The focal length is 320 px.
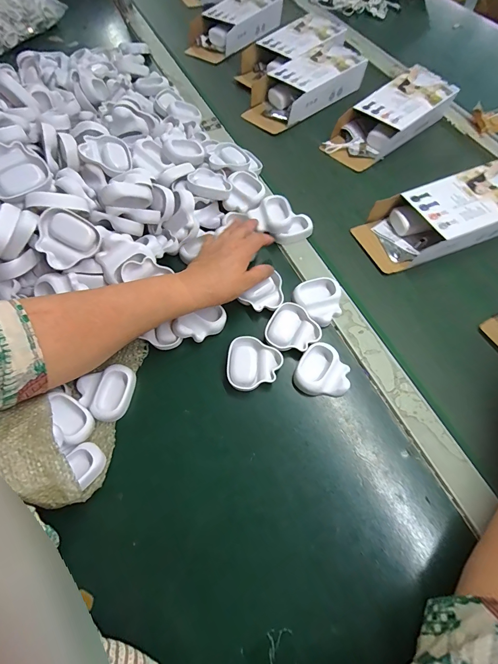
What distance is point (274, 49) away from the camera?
0.612 metres

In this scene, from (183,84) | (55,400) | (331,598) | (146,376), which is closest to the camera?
(331,598)

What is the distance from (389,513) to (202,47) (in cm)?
92.6

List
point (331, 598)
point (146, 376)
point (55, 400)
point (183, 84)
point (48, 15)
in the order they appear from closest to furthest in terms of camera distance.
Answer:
point (331, 598) → point (55, 400) → point (146, 376) → point (183, 84) → point (48, 15)

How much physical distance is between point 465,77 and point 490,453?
108.3 centimetres

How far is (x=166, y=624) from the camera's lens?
272mm

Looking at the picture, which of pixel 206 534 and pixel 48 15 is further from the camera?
pixel 48 15

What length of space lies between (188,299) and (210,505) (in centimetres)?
21.2

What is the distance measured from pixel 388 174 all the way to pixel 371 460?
45.6 cm

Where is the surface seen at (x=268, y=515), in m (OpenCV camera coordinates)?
(0.019, 0.181, 0.315)

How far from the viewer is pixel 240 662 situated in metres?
0.261

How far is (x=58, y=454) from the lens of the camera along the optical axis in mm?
293

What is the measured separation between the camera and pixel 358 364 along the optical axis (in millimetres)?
381

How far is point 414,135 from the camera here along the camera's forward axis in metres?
0.570

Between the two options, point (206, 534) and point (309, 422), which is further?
point (309, 422)

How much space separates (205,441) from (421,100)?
633 millimetres

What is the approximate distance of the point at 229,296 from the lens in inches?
14.36

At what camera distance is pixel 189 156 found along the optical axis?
46.6 cm

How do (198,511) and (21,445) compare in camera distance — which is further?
(198,511)

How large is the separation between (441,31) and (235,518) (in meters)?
1.241

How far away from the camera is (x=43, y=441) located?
0.293 metres

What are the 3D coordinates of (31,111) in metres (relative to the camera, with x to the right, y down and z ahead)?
(-0.289, -0.293, 0.423)

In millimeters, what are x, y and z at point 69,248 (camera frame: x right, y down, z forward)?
(-202, -94, 359)
